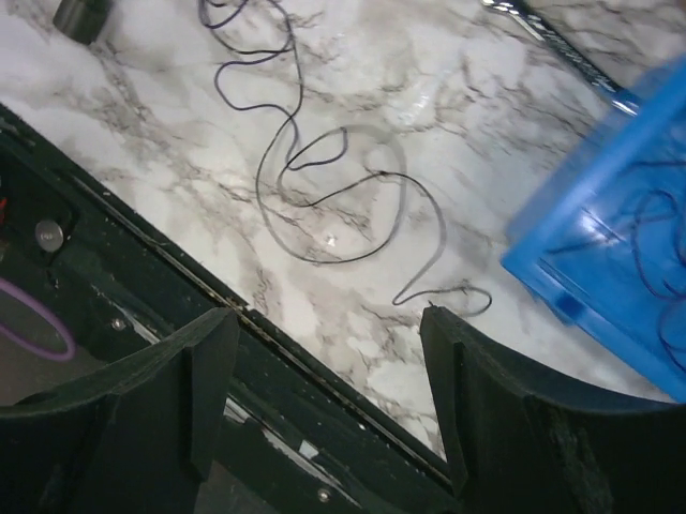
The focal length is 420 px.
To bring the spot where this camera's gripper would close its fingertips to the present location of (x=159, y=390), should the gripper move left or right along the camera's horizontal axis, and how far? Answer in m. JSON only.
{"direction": "left", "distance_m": 0.031}

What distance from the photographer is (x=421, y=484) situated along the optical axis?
34.7 centimetres

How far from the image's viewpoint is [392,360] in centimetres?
33.4

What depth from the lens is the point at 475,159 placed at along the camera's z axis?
294 millimetres

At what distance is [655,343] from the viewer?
286mm

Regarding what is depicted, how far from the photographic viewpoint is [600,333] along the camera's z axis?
18.8 centimetres

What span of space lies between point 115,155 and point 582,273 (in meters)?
0.38

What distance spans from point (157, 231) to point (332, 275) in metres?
0.16

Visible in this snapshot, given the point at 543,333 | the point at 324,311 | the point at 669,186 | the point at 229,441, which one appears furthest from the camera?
the point at 229,441

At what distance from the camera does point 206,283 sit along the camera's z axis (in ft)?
1.18

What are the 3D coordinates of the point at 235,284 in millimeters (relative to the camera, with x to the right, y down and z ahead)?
(-93, 21, 353)

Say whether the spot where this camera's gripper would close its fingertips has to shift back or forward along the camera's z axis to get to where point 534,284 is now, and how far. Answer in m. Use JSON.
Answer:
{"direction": "forward", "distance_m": 0.041}

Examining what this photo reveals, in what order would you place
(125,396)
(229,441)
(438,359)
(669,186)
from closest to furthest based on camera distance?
(125,396) < (438,359) < (669,186) < (229,441)

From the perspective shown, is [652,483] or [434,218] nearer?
[652,483]

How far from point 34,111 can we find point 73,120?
0.04 metres

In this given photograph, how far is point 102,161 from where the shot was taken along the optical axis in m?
0.36

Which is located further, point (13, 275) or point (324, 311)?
point (13, 275)

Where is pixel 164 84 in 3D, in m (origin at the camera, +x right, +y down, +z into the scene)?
(-0.146, -0.141, 0.336)

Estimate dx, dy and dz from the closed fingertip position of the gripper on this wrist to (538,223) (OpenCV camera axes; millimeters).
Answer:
(92, -36, 37)

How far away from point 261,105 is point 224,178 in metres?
0.06

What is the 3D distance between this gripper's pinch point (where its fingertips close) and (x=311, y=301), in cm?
19.3

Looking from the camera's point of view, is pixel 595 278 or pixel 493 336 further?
pixel 493 336

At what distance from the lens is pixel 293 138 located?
0.32 meters

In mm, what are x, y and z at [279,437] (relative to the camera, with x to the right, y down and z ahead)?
(-58, 156, 367)

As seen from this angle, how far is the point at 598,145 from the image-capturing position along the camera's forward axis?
22.4cm

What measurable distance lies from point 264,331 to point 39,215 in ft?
0.77

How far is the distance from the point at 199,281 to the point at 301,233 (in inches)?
4.04
